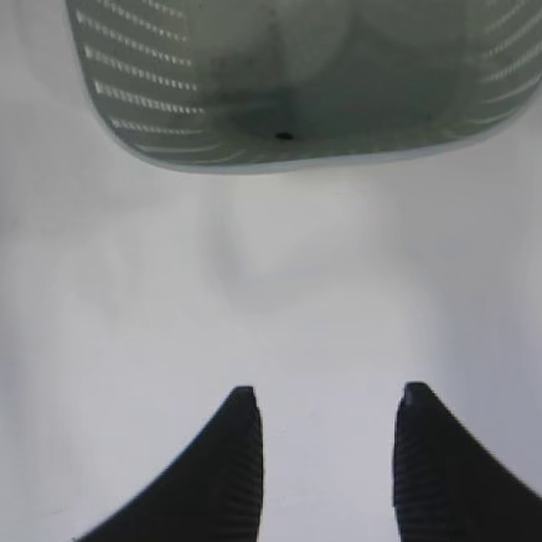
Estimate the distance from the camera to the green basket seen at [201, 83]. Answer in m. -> About 0.272 m
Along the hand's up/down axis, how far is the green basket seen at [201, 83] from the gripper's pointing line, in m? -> Up by 0.038 m
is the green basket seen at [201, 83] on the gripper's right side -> No
